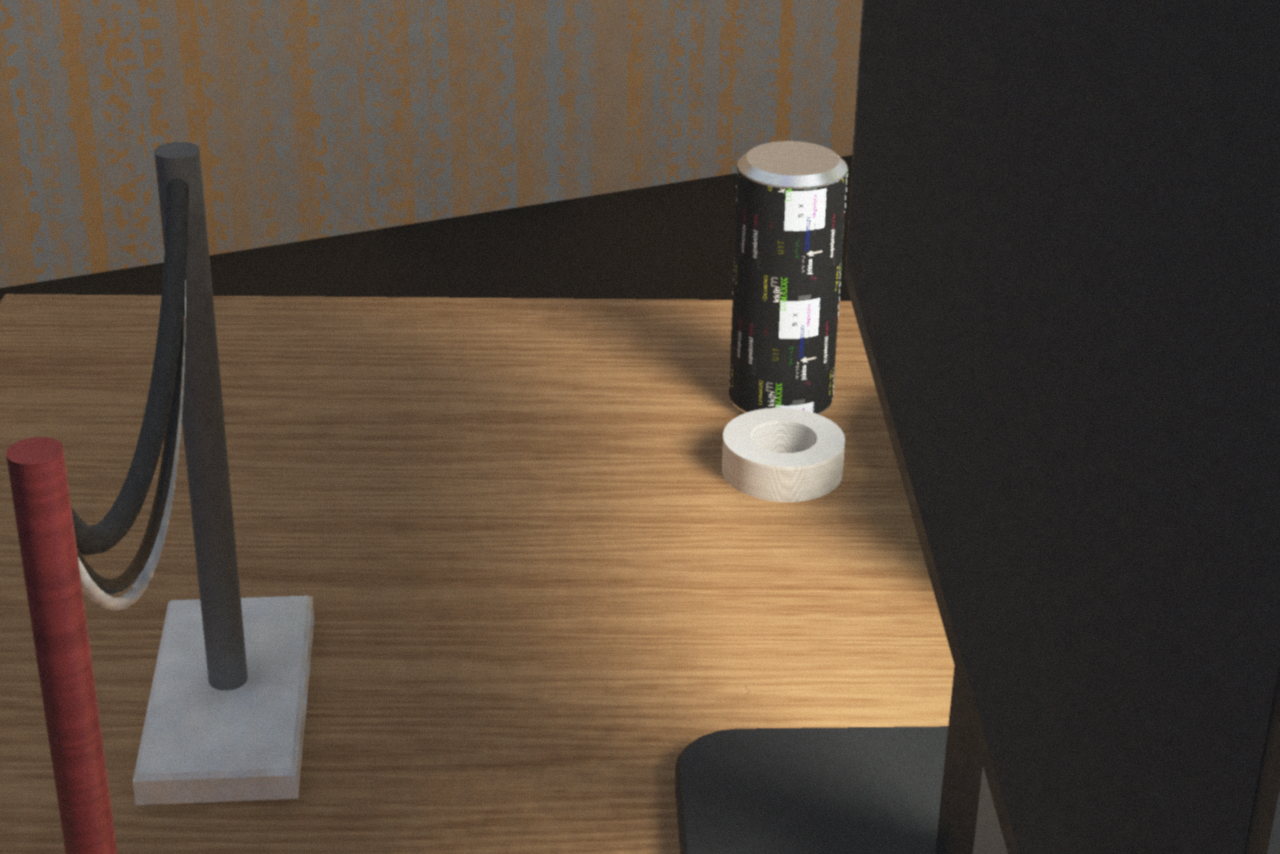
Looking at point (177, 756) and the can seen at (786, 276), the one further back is the can seen at (786, 276).
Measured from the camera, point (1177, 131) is 43 cm away.
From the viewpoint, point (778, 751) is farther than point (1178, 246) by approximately 40 cm.
